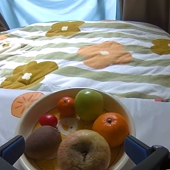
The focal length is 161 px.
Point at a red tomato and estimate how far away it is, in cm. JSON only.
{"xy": [48, 120], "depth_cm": 28.0}
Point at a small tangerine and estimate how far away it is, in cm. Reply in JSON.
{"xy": [66, 105], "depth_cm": 29.8}
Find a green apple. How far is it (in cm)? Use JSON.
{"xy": [88, 104], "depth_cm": 27.3}
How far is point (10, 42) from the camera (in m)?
1.075
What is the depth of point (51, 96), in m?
0.320
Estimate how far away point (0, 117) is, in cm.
34.0
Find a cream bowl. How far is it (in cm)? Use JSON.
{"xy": [123, 106], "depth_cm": 27.4}
